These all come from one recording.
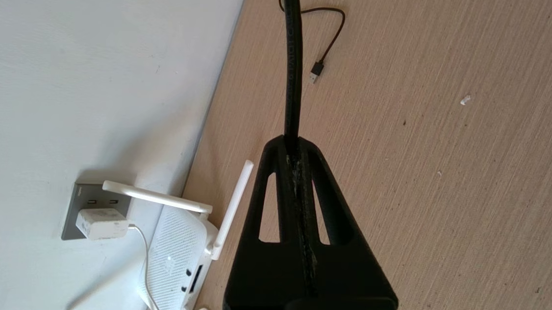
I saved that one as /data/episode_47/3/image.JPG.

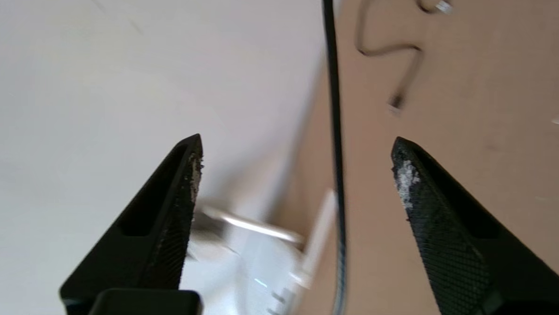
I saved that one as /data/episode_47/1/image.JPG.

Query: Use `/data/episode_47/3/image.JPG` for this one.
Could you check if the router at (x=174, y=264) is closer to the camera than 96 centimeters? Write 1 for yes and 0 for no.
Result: 1
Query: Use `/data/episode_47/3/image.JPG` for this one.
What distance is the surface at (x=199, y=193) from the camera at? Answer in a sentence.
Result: The distance between the lens and the surface at (x=199, y=193) is 54.0 centimeters.
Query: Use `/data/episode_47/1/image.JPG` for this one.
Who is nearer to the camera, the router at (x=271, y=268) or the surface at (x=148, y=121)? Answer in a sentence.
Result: For the router at (x=271, y=268) versus the surface at (x=148, y=121), closer to the camera is the surface at (x=148, y=121).
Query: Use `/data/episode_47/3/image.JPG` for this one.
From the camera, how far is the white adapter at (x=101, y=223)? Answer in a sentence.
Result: From where the picture was taken, the white adapter at (x=101, y=223) is about 42.2 centimeters away.
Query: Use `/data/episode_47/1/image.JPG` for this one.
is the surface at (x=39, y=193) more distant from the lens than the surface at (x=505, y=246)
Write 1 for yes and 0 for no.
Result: 1
